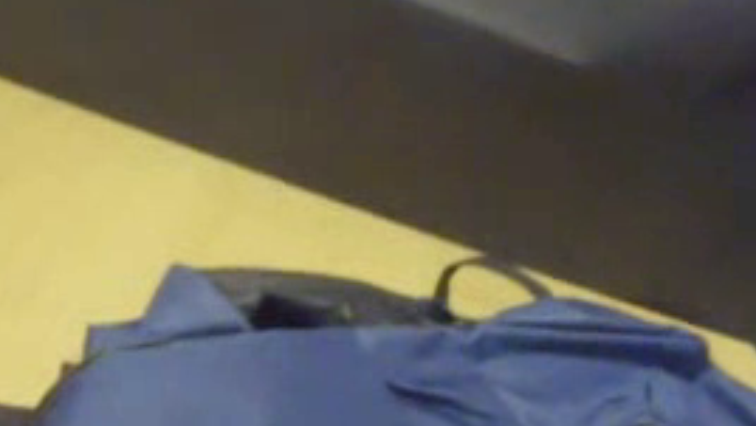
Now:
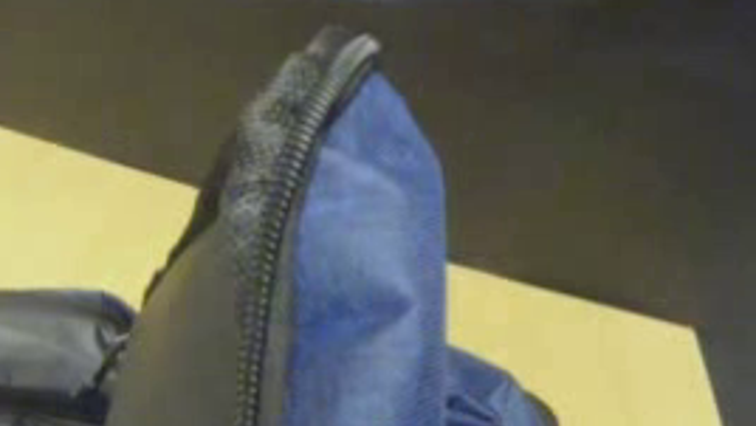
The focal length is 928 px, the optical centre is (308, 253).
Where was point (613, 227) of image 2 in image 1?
[711, 253]
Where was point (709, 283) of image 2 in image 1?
out of view
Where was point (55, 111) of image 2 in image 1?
[258, 138]
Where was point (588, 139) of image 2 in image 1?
[704, 182]
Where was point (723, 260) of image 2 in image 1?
out of view
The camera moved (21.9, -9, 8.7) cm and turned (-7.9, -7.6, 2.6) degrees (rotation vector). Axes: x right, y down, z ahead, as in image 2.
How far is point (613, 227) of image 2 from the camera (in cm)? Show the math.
Match in image 1: (711, 253)
Lens distortion: too large to triangulate
Depth by eye ≈ 54.9 cm
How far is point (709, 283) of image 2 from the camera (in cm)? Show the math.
Match in image 1: out of view, so can't triangulate
Depth by eye ≈ 55.1 cm
